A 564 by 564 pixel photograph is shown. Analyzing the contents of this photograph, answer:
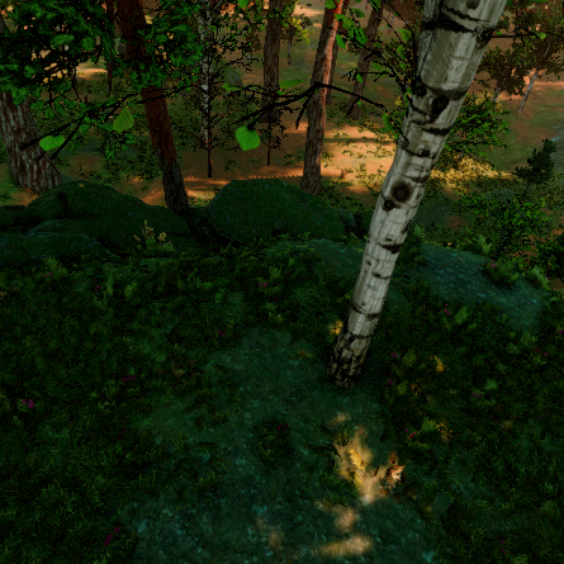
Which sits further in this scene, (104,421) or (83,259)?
(83,259)

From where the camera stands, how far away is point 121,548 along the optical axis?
4635 millimetres

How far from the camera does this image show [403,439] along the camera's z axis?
18.5ft

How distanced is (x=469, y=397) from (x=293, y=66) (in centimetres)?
4224

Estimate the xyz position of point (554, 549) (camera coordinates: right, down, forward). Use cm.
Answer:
(343, 333, 509)

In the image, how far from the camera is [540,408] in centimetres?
614

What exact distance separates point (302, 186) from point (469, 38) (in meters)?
21.5

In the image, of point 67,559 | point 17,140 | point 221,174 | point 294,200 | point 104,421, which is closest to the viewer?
point 67,559

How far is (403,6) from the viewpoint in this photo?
46.2m

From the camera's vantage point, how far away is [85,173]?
23.3 metres

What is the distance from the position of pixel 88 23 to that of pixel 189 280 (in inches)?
157

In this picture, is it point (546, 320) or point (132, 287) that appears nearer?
point (132, 287)

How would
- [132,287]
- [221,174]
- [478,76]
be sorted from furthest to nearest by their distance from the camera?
1. [478,76]
2. [221,174]
3. [132,287]

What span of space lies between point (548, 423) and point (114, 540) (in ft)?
19.8

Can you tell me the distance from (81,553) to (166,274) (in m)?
3.89

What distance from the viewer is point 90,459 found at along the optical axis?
511 cm

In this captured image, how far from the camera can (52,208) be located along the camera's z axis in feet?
35.1

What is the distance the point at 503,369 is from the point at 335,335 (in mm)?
2806

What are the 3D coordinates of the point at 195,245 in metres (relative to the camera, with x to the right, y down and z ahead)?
(-2.20, -1.01, 10.73)

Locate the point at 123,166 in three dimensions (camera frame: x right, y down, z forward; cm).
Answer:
(-934, -699, 2456)

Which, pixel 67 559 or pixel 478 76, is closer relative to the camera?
pixel 67 559

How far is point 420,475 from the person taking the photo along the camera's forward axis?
17.7 feet

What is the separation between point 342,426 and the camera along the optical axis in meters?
5.69
